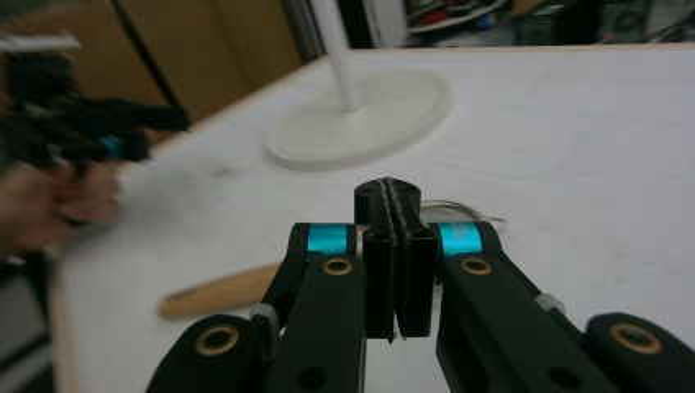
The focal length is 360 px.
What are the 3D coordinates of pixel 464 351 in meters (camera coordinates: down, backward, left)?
(0.029, -0.065, -0.022)

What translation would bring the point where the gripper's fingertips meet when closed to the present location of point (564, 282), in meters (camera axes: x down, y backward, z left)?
(0.034, -0.055, -0.094)

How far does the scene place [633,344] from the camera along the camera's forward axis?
0.052 m

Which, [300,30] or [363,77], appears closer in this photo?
[363,77]

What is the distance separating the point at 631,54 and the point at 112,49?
6.185 feet

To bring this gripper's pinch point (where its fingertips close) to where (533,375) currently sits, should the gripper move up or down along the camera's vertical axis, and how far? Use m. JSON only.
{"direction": "down", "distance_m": 0.017}

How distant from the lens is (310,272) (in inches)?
2.68

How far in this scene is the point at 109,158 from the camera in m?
0.263

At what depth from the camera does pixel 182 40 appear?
1.736 m

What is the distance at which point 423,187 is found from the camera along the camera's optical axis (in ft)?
0.855

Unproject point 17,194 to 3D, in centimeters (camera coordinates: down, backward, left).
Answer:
(-0.1, -28.7, 26.7)

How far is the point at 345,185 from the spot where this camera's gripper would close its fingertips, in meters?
0.185

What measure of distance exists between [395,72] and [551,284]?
343 mm

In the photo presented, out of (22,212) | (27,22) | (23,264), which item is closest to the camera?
(22,212)

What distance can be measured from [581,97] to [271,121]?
0.347 meters

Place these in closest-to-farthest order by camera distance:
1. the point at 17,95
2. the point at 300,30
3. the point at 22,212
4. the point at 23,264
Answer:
the point at 17,95 < the point at 22,212 < the point at 23,264 < the point at 300,30

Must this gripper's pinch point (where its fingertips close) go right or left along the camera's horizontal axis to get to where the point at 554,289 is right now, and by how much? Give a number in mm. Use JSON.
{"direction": "right", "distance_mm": 89}

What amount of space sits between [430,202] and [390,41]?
2.511 meters

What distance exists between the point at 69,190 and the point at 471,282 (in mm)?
363

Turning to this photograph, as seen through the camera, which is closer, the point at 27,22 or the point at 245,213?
the point at 245,213

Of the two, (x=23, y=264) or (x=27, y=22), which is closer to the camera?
(x=23, y=264)

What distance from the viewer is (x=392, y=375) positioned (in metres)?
0.158

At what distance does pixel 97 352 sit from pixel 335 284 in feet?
0.793

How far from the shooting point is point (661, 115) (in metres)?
0.242

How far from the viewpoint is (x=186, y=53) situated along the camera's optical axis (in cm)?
176.1

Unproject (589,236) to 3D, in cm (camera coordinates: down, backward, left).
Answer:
(2.1, -18.4, -12.6)

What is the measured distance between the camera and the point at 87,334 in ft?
0.800
